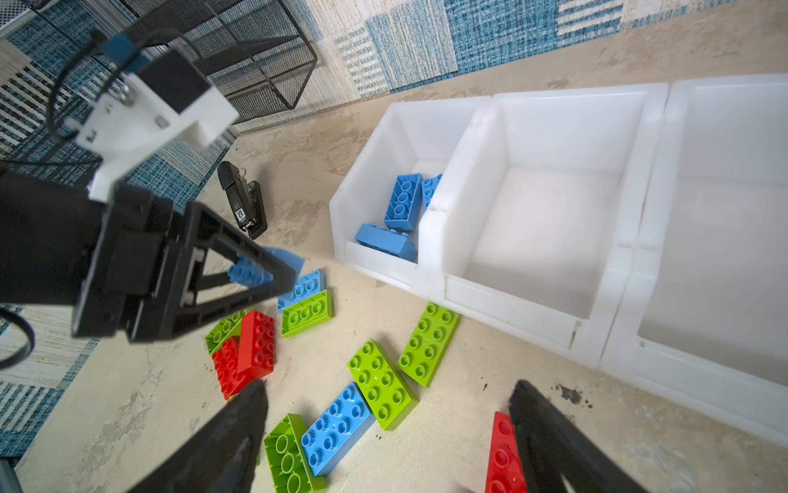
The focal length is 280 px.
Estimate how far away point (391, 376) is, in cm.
23.2
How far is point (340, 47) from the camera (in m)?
0.49
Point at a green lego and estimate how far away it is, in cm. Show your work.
Position in the image: (392, 401)
Edges: (364, 396), (398, 372)
Apparent size = √((398 − 364)² + (396 − 372)²) = 42 px
Physical size ≈ 3.4 cm
Depth = focal length × physical size / apparent size = 280 × 3.4 / 42 = 22.7 cm
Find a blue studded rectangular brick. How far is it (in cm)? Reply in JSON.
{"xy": [390, 242], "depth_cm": 28.3}
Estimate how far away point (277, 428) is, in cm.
25.4
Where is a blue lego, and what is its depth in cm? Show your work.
Position in the image: (332, 435)
Edges: (321, 416), (352, 445)
Apparent size = √((352 − 321)² + (445 − 416)²) = 42 px
Physical size ≈ 3.5 cm
Depth = focal length × physical size / apparent size = 280 × 3.5 / 42 = 23.3 cm
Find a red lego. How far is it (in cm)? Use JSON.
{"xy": [505, 468], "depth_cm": 17.5}
